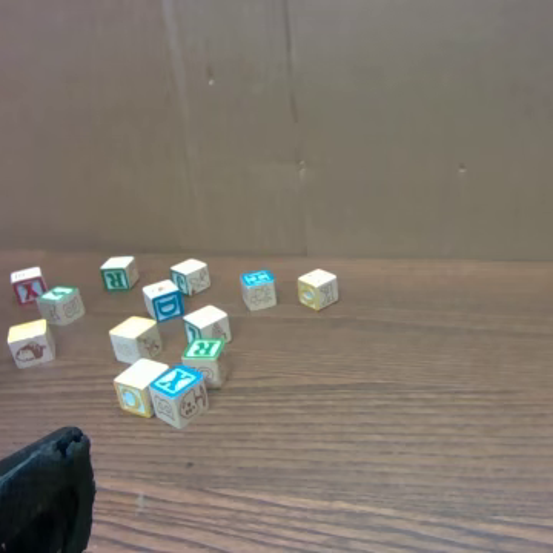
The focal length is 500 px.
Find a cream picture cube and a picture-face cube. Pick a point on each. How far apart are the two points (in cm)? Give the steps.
Cream picture cube: at (29, 337), depth ≈ 44.1 cm
Picture-face cube: at (135, 338), depth ≈ 43.4 cm
Difference across the image ≈ 9.9 cm
Depth difference = 44.1 - 43.4 = 0.7 cm
Distance = sqrt(difference across the image^2 + depth difference^2) = sqrt(9.9^2 + 0.7^2) = 9.9 cm
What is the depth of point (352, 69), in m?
0.55
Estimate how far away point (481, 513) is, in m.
0.30
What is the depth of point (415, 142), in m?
0.57
